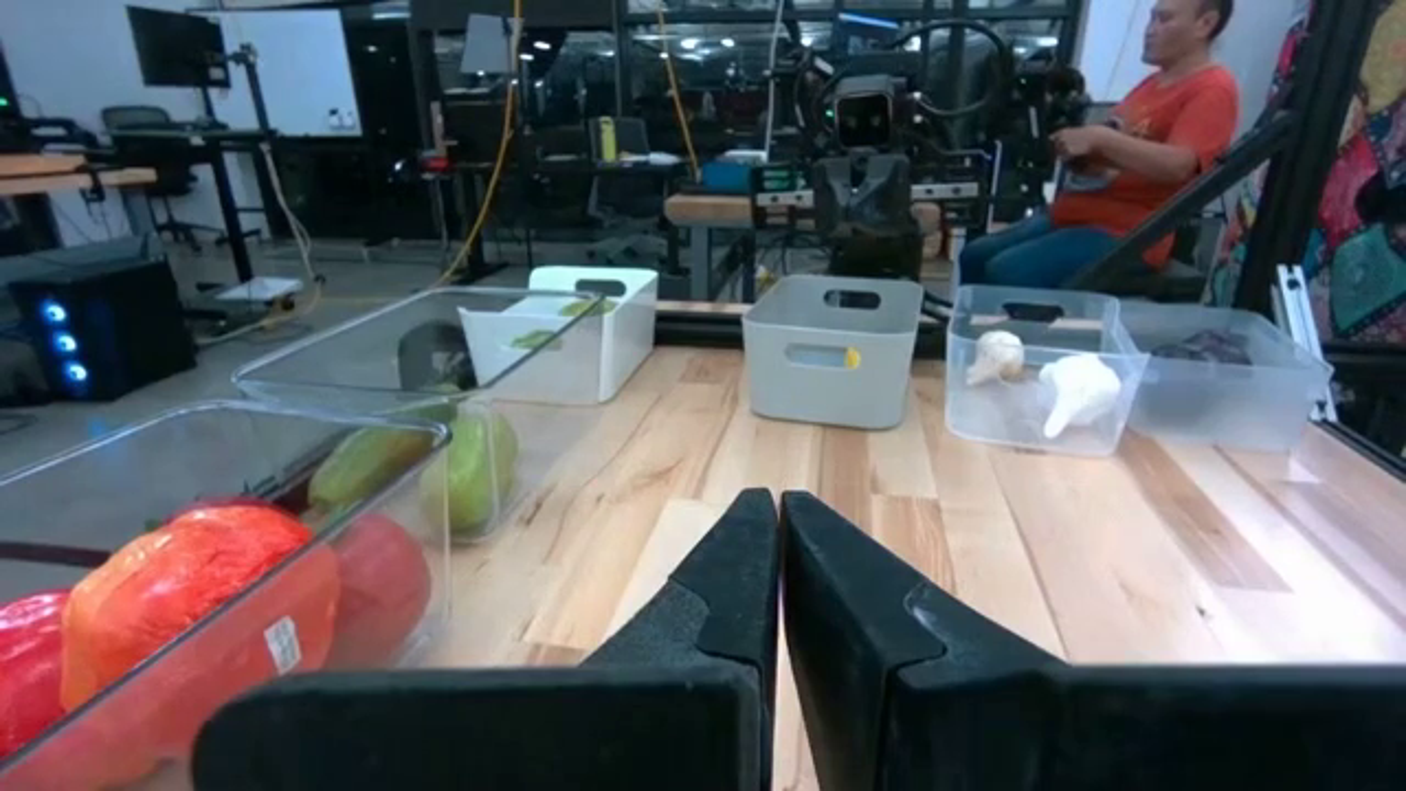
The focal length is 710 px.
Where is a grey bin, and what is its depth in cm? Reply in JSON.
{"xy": [851, 383], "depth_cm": 53.6}
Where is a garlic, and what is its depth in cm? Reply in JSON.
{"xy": [1086, 383], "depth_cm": 50.4}
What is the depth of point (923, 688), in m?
0.053
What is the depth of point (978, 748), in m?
0.043
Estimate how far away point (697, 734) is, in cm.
3.6
